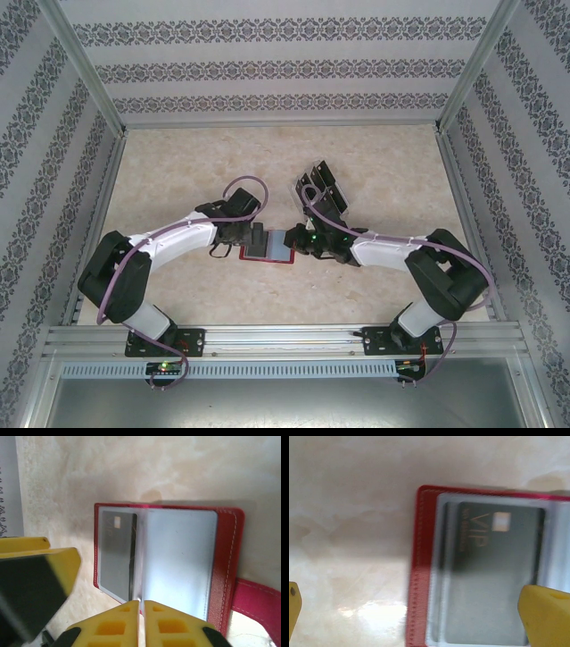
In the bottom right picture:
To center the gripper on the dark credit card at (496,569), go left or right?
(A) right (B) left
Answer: A
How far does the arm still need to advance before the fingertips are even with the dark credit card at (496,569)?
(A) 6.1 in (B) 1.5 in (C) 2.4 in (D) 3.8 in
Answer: B
